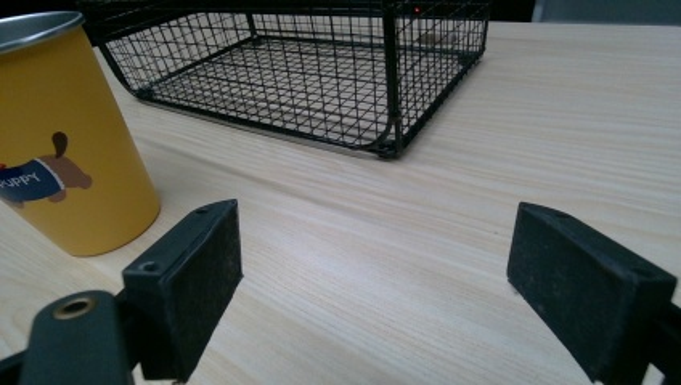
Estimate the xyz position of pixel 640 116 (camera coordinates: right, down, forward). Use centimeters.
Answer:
(21.1, -5.3, 24.3)

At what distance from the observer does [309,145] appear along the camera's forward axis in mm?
266

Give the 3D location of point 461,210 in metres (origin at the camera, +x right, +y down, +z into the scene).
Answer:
(0.068, 0.010, 0.194)

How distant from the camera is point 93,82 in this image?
0.167 metres

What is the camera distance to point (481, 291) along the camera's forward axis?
155 millimetres

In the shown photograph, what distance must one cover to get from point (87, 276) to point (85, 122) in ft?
0.278

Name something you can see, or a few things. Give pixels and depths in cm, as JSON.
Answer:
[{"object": "yellow cup", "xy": [69, 135], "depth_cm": 16.0}]

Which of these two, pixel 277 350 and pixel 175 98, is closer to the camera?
pixel 277 350

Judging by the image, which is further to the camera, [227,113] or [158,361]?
[227,113]

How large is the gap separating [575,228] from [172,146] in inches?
11.48

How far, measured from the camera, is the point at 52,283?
0.188 meters

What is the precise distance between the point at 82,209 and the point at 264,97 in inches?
7.89

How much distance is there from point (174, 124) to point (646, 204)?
13.82 inches

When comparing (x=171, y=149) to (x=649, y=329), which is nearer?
(x=649, y=329)

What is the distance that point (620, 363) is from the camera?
0.063 m

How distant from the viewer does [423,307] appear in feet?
0.501

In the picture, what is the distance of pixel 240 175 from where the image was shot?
0.808ft

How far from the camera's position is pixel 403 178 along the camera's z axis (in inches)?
8.72
